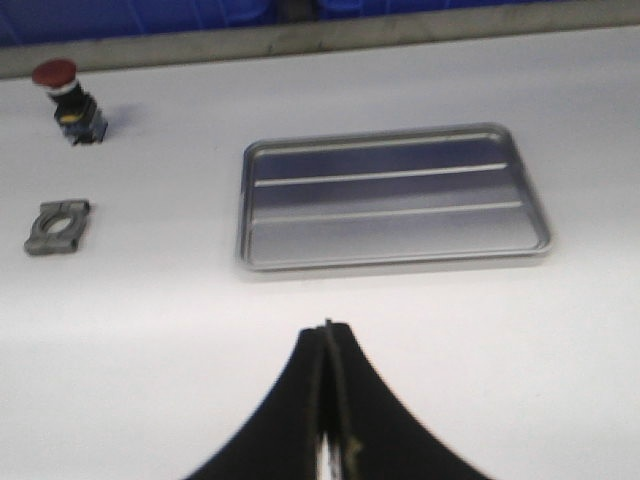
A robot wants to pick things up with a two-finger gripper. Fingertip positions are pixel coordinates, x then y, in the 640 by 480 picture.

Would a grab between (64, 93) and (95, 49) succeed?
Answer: No

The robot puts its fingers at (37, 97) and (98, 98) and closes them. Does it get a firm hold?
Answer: Yes

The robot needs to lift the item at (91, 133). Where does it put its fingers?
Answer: [[36, 111], [99, 87]]

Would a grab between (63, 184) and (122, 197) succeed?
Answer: No

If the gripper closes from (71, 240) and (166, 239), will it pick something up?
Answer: No

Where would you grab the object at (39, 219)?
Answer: [[24, 233], [98, 227]]

